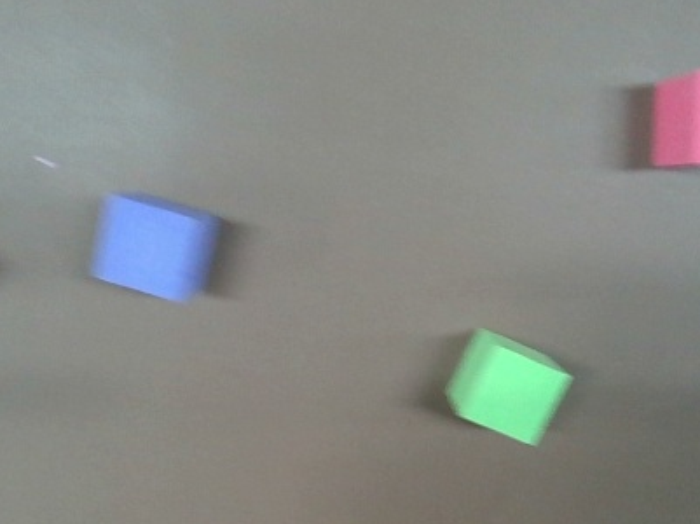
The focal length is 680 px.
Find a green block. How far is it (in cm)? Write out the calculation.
Location: (507, 386)
Endpoints: (459, 365), (554, 410)
Size in the image = sqrt((554 - 459)**2 + (410 - 365)**2) = 105 px
Physical size ~ 8.4 cm
Distance = focal length * physical size / size in the image = 680 * 8.4 / 105 = 54.4 cm
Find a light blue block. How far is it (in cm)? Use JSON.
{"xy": [152, 247], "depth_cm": 45.9}
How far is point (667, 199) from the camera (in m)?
0.53
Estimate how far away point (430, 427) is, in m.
0.57
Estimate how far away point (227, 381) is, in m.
0.56
